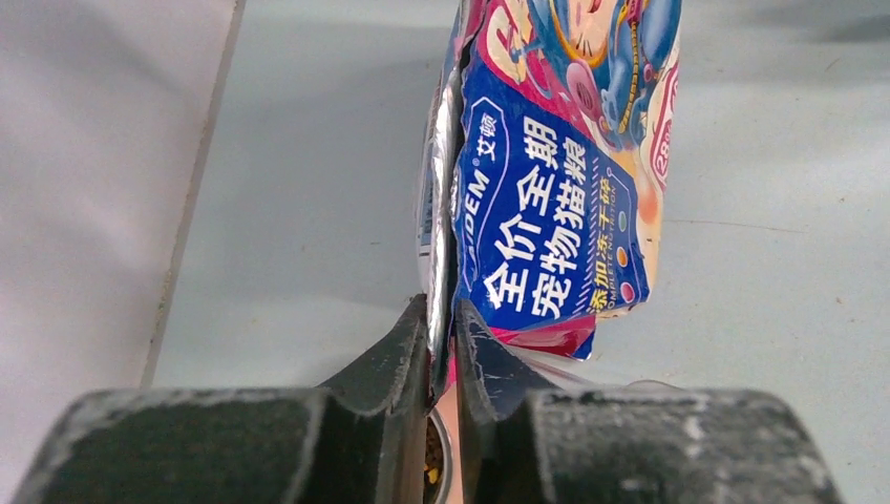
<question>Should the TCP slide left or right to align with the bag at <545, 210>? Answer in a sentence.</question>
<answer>The lateral correction needed for the bag at <545, 210> is to the right.</answer>
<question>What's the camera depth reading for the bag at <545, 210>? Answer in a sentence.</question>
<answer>Judging by eye, the bag at <545, 210> is 194 millimetres from the camera.</answer>
